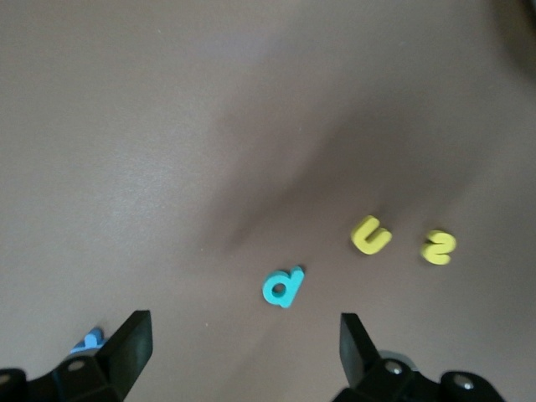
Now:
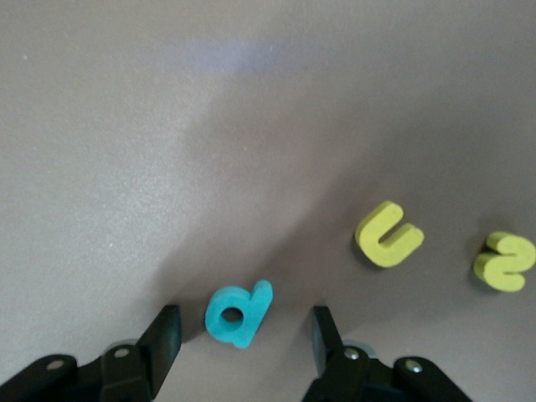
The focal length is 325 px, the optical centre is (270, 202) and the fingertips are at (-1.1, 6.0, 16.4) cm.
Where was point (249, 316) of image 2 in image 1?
[290, 288]
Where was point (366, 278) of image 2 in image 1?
[358, 261]
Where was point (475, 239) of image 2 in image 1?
[421, 234]
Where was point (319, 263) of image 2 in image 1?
[330, 253]
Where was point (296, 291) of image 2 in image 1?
[317, 270]
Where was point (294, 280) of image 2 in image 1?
[315, 264]
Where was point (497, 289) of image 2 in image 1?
[434, 263]
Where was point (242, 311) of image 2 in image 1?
[285, 285]
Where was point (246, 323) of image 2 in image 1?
[288, 292]
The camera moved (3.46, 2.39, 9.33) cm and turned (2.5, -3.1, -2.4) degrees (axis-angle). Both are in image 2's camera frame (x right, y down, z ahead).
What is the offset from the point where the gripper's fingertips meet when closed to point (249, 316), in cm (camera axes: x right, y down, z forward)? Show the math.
Match in image 1: (290, 288)
Lens distortion: small
Corrected for the turn = (290, 288) rotated by (-2.5, 3.1, 2.4) degrees = (304, 305)
Parallax in x = 304 - 249 = 55 px
Pixels from centre = 304 - 270 = 34 px
Depth = (focal length * move right - pixels from centre * move ahead) / parallax = (325 * 3.46 - 34 * 9.33) / 55 = (1124.5 - 317.22) / 55 = 807.28 / 55 = 14.7 cm
Right of the camera = (x - centre x) * depth / focal length = (249 - 270) * 14.7 / 325 = -0.9 cm
Down from the camera = (y - centre y) * depth / focal length = (316 - 202) * 14.7 / 325 = 5.2 cm
Offset = (right, down, depth) - fingertips = (-0.9, 5.2, 14.7) - (-1.1, 6.0, 16.4) = (0.2, -0.8, -1.7) cm
Between the fingers? yes
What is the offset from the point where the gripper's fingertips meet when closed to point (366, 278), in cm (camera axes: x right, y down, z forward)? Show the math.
Match in image 1: (358, 261)
Lens distortion: small
Corrected for the turn = (358, 261) rotated by (-2.5, 3.1, 2.4) degrees = (375, 281)
Parallax in x = 375 - 366 = 9 px, too small to triangulate
Depth by eye ≈ 14.9 cm
Right of the camera = (x - centre x) * depth / focal length = (366 - 270) * 14.9 / 325 = 4.4 cm
Down from the camera = (y - centre y) * depth / focal length = (278 - 202) * 14.9 / 325 = 3.5 cm
Offset = (right, down, depth) - fingertips = (4.4, 3.5, 14.9) - (-1.1, 6.0, 16.4) = (5.5, -2.5, -1.5) cm
Between the fingers? no
